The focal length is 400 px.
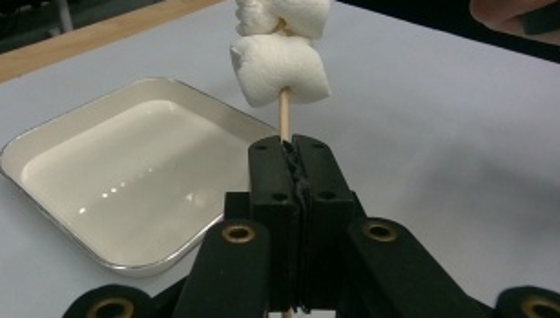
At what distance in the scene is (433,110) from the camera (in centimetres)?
36.5

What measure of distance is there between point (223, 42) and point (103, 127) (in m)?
0.185

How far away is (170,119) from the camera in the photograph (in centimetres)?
31.3

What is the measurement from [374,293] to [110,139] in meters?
0.267

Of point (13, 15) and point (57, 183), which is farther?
point (13, 15)

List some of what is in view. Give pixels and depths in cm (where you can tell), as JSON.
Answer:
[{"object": "thin wooden skewer", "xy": [283, 110]}, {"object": "tray", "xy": [126, 176], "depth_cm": 26.0}]

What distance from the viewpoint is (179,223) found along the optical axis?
23.5 centimetres

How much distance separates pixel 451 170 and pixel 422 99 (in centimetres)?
9.8

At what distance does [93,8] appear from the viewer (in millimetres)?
1982

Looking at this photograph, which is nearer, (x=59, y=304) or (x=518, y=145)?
(x=59, y=304)

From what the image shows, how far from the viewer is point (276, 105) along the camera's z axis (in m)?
0.344

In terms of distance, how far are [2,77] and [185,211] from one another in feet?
0.935

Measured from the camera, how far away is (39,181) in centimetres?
24.7

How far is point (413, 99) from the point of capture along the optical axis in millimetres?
375

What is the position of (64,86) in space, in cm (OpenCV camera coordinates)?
(-19.2, -6.4, 33.8)

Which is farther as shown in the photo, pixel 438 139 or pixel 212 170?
pixel 438 139

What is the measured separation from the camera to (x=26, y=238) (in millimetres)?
216

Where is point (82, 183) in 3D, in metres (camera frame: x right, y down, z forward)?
(-0.130, 0.016, 0.251)
